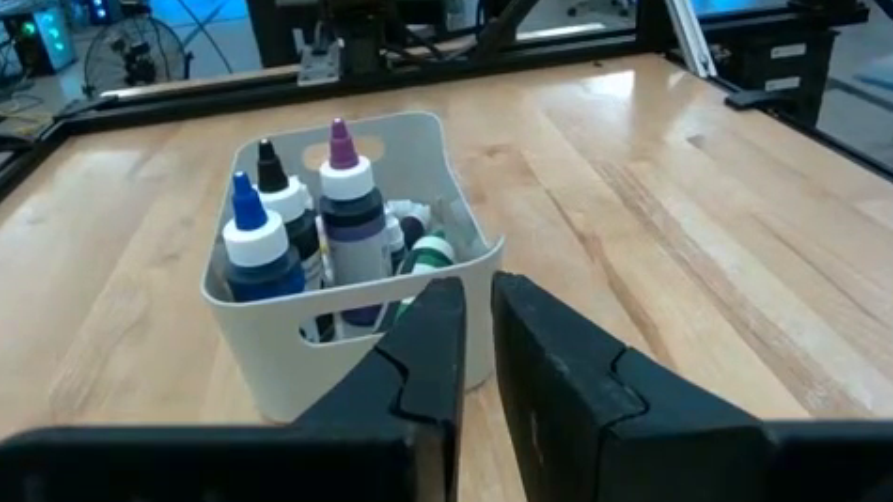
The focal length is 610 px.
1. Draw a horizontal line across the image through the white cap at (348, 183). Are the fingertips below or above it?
Below.
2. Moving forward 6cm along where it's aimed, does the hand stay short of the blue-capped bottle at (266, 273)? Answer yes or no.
Yes.
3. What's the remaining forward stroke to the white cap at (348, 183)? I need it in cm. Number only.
20.1
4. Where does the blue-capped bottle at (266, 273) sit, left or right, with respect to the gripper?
left
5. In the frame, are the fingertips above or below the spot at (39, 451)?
Above.
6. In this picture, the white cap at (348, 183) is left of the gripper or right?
left
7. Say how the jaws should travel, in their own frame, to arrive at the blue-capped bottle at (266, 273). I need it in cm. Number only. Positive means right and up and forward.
[-7.6, -7.4, 14.3]
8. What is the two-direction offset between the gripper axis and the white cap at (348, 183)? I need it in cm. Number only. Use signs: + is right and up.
[-4.5, -5.2]
